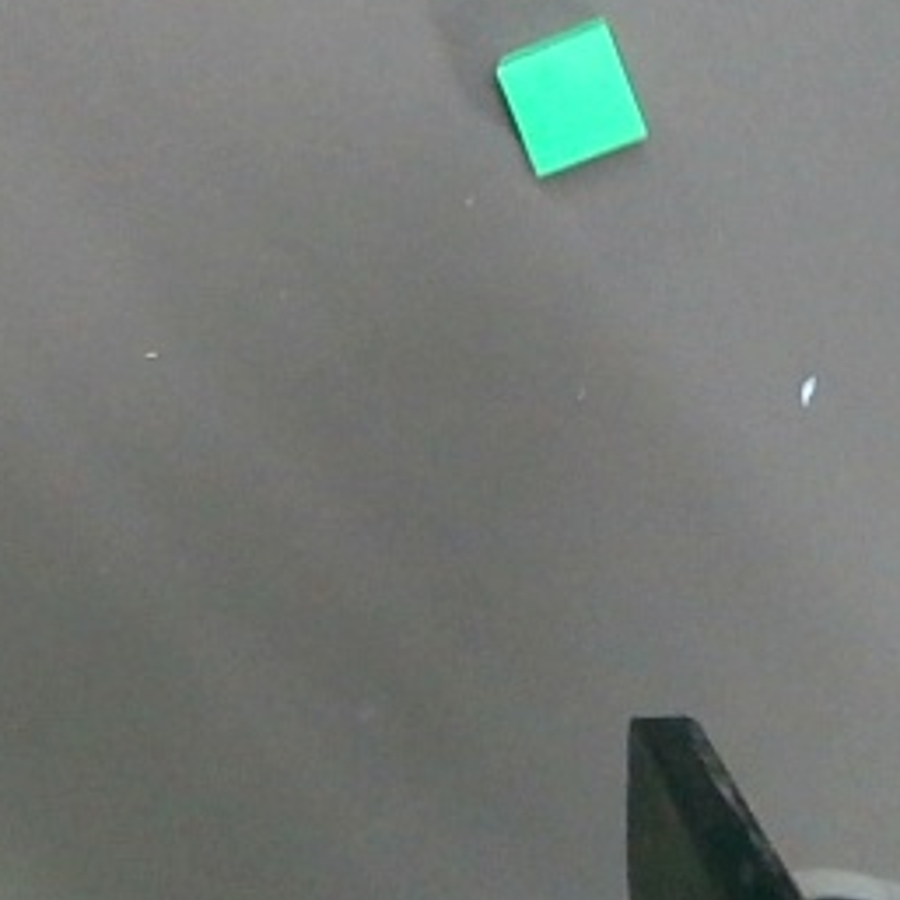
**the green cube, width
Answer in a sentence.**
I'd put it at 3.4 centimetres.

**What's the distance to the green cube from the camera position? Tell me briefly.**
Roughly 40.8 centimetres.

